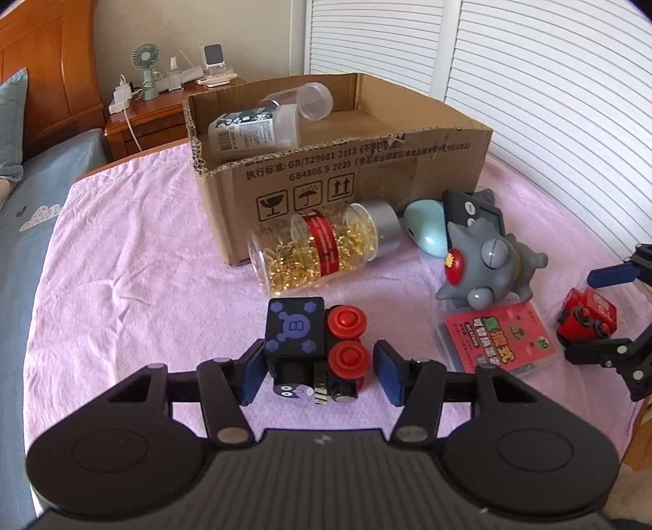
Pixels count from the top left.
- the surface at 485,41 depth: 16.2 in
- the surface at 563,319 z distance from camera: 6.4 in
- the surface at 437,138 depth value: 8.0 in
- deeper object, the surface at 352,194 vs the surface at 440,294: The surface at 352,194
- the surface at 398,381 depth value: 3.8 in
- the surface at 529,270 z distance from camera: 6.6 in
